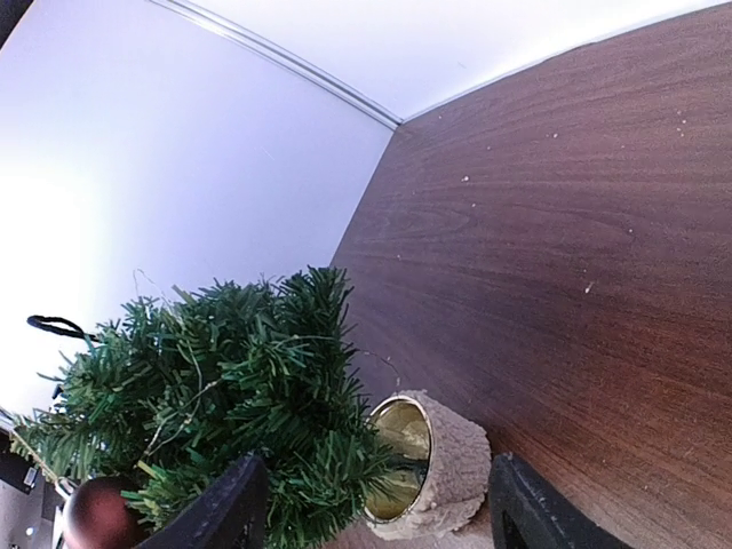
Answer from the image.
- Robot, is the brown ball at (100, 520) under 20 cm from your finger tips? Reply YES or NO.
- YES
